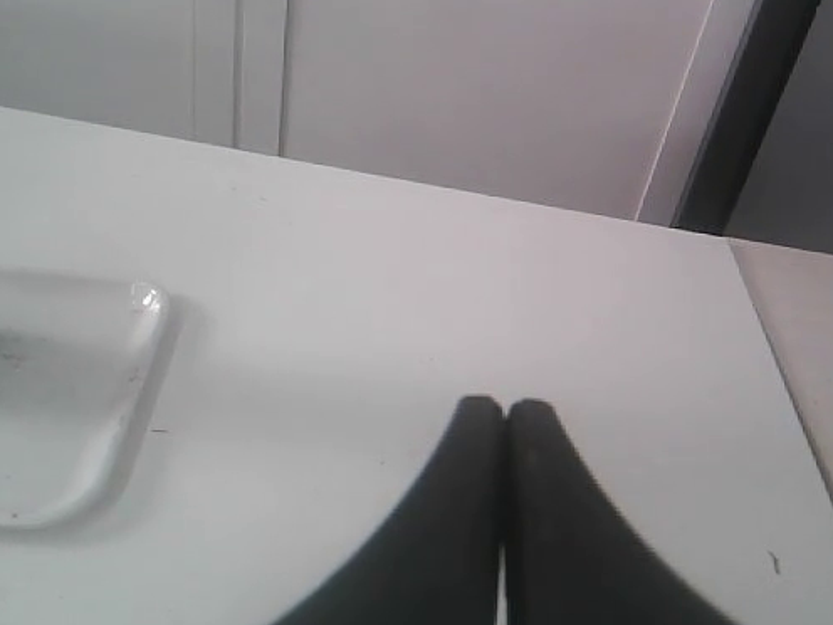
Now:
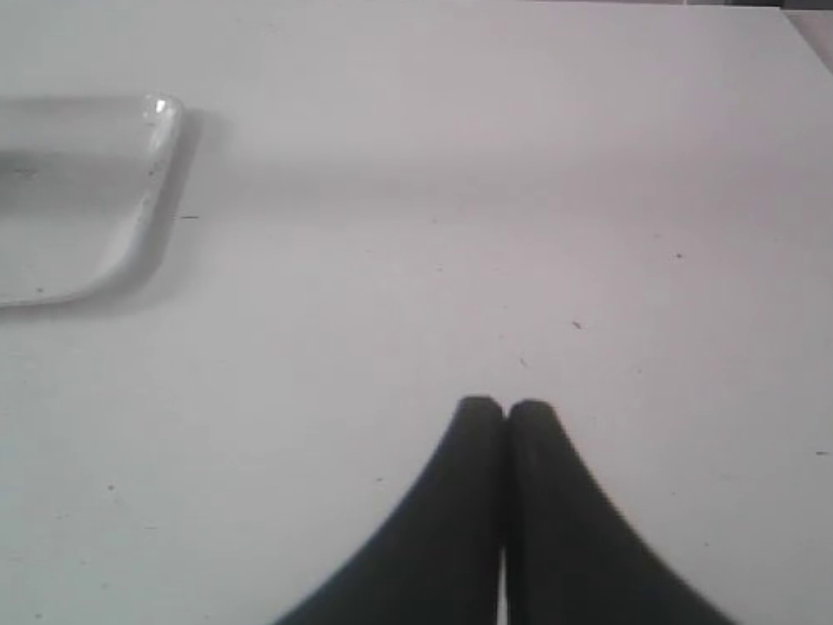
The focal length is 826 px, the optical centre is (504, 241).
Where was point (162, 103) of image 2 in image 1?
[149, 297]
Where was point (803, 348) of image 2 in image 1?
out of view
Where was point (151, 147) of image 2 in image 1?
[134, 344]
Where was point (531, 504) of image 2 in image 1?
on the gripper
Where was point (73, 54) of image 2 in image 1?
[72, 214]
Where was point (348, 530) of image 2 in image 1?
out of view
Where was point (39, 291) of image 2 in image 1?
[13, 509]
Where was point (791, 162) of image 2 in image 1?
[709, 427]
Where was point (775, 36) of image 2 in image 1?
[717, 271]
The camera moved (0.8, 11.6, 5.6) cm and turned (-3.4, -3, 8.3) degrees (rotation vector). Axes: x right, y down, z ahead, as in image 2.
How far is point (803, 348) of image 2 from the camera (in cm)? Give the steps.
Same point in image 1: out of view, so can't triangulate
Depth ≈ 36.8 cm
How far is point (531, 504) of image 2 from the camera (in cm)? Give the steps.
Same point in image 1: it moves with the camera, so can't triangulate
Depth ≈ 8.8 cm
